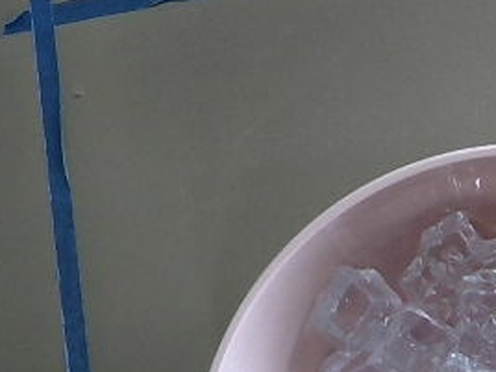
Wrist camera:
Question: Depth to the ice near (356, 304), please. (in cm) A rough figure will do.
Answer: 31 cm

